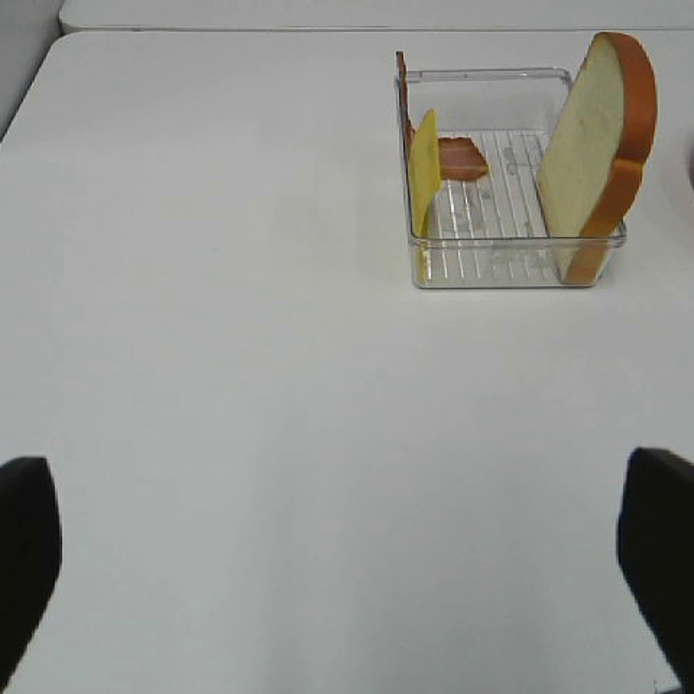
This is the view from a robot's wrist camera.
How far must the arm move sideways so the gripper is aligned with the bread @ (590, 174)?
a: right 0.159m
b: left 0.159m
a
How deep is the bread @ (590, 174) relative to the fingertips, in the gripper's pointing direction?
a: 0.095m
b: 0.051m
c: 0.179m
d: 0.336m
d
